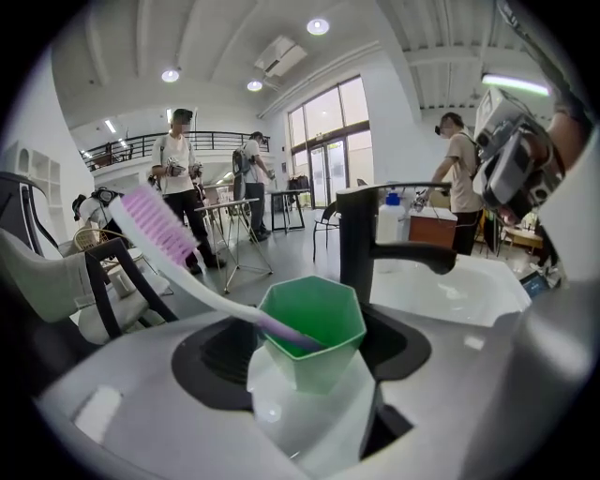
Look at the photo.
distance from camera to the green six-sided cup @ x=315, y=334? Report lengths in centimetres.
10.3 centimetres
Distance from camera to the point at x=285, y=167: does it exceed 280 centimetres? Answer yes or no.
Yes
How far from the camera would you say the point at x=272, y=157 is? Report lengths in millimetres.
5601 millimetres
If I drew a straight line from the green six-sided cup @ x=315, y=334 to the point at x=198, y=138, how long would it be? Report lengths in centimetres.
639.5 centimetres
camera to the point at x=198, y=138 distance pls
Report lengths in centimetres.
373.1 centimetres
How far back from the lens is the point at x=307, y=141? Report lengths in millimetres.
4640 millimetres
